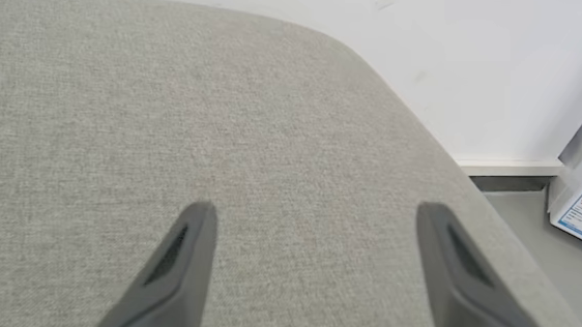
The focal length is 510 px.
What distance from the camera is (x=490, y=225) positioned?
0.276 meters

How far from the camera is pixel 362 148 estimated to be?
0.936 feet

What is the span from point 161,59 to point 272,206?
4.87 inches

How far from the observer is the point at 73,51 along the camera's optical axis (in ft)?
0.895

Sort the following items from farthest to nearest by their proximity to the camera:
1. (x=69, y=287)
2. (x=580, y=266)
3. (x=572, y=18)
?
(x=580, y=266), (x=572, y=18), (x=69, y=287)

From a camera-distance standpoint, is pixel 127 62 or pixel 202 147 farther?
pixel 127 62

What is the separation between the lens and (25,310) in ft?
0.504

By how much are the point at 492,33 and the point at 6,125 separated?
2.135ft

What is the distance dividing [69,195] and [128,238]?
29mm

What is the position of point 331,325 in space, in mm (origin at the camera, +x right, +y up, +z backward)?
(15, -60, -184)

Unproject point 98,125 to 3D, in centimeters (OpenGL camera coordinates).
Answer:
(-8.5, 1.6, -22.8)

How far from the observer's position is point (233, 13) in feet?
1.279

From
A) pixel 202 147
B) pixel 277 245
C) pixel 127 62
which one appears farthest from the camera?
pixel 127 62

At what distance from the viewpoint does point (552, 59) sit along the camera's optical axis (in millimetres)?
771

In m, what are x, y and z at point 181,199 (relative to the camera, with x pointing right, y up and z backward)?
(-0.044, -0.015, -0.208)

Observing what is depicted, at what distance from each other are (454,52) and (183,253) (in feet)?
2.214

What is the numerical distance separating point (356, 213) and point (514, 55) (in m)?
0.610

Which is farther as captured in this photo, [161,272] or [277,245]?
[277,245]

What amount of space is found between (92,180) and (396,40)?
0.526 metres

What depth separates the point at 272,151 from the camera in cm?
25.3

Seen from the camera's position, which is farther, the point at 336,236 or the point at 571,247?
the point at 571,247

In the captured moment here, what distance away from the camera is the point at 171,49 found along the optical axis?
1.013 feet

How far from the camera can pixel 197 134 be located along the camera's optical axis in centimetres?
24.6
